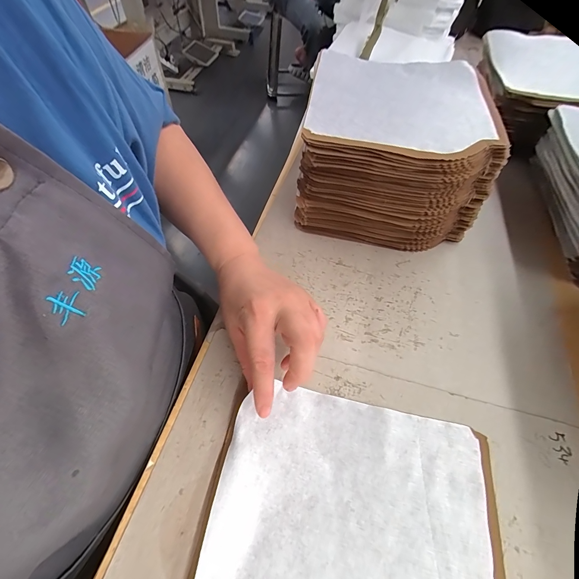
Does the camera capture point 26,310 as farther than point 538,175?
No

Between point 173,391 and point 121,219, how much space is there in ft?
0.539

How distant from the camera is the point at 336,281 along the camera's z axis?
0.364 m

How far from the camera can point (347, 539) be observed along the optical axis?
231 mm

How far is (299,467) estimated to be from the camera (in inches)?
9.93

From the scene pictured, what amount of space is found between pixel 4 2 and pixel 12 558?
0.841 feet

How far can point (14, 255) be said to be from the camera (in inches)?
5.83

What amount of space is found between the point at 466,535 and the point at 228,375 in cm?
22.8

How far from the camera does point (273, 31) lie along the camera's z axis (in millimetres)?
1712

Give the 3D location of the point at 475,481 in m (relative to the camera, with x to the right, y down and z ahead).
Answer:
(0.155, 0.159, 0.257)

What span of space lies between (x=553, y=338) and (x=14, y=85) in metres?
0.499

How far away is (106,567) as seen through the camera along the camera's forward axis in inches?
8.37

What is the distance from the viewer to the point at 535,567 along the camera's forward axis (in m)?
0.230

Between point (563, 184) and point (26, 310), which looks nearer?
point (26, 310)

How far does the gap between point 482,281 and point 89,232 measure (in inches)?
15.82

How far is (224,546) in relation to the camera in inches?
8.58

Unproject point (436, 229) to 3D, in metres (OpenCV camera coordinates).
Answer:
(0.180, -0.073, 0.378)

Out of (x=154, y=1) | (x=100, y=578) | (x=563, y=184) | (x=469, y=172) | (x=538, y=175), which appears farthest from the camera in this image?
(x=154, y=1)

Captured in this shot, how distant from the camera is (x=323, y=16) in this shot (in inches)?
60.99

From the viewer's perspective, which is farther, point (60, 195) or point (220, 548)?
point (220, 548)

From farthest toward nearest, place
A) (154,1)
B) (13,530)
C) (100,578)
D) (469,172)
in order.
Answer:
(154,1) → (469,172) → (100,578) → (13,530)

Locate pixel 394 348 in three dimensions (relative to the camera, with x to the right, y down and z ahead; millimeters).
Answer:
(110, 62, 322)

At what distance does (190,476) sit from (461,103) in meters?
0.496
